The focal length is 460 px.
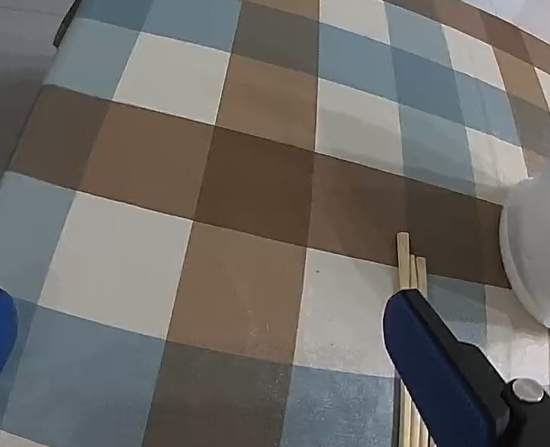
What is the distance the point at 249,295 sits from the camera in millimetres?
231

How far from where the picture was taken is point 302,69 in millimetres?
308

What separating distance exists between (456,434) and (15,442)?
180 mm

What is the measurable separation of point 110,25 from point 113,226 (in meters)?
0.15

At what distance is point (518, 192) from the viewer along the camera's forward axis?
28.6 centimetres

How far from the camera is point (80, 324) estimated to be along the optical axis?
19.9cm

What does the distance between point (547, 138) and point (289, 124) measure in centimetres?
26.0

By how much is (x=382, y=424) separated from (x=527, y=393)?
0.526 ft

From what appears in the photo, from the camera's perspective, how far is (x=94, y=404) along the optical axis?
7.34 inches

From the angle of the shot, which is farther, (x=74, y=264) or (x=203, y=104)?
(x=203, y=104)

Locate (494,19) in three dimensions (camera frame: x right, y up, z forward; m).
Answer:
(0.252, 0.212, 0.436)

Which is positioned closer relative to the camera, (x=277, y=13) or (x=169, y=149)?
(x=169, y=149)

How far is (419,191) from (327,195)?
0.07 m

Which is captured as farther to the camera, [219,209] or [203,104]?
[203,104]

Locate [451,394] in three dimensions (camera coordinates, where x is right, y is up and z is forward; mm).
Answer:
(37, -35, 85)

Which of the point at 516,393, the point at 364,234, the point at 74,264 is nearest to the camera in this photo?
the point at 516,393

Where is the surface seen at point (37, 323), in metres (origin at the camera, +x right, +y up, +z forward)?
(-0.108, -0.049, 0.192)

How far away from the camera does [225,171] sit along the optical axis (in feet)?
0.84

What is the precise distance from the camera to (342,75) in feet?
1.04

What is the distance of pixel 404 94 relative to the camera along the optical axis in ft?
1.08

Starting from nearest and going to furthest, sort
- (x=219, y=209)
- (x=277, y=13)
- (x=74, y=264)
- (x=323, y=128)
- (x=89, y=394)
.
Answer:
1. (x=89, y=394)
2. (x=74, y=264)
3. (x=219, y=209)
4. (x=323, y=128)
5. (x=277, y=13)

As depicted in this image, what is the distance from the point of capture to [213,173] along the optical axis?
0.25 m

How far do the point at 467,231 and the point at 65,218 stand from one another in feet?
0.81
